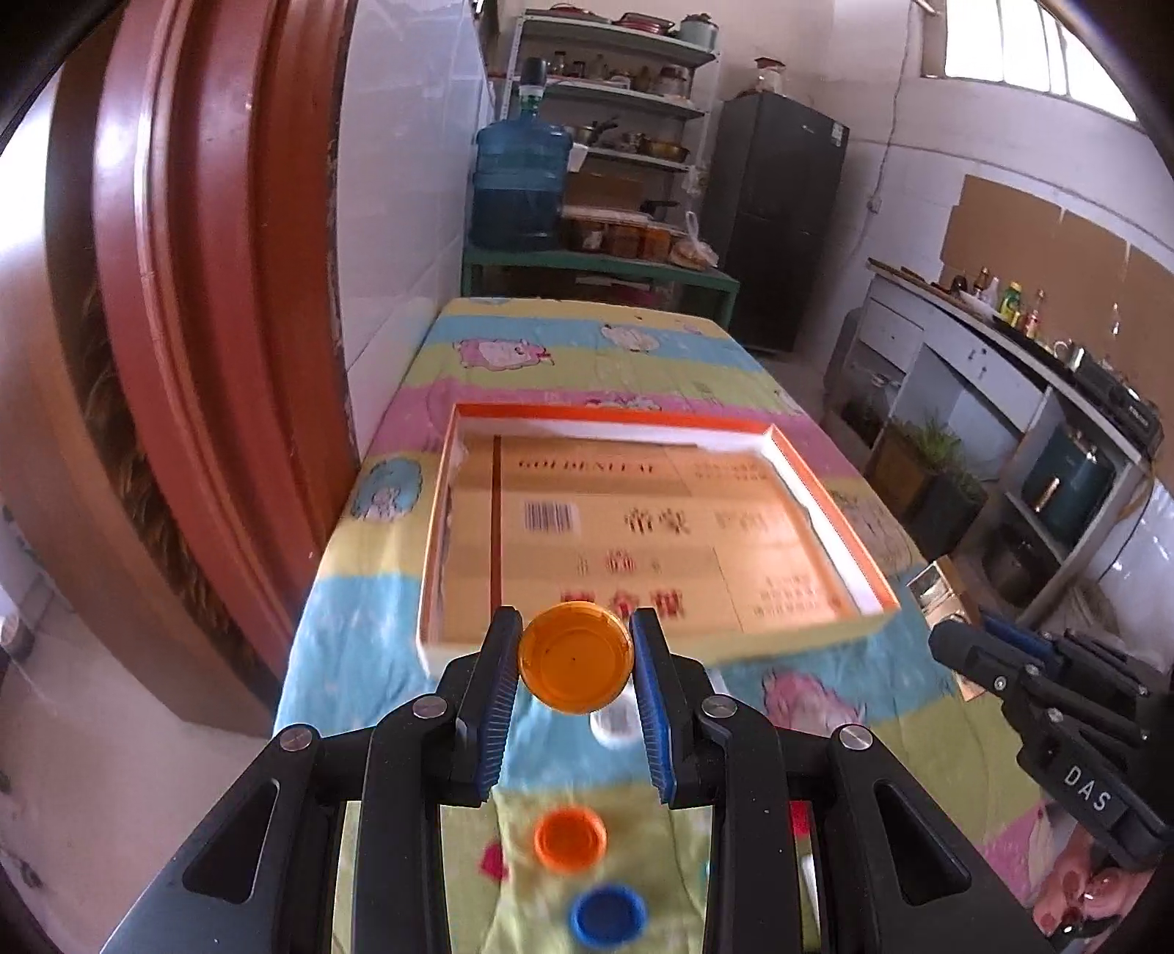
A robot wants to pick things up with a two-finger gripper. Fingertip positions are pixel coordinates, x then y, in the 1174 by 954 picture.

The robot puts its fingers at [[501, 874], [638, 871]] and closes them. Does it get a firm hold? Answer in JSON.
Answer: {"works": false, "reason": "slips"}

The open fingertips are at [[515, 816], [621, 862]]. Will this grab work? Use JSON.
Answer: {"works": true}

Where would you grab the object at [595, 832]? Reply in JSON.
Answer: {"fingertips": [[501, 848], [632, 826]]}

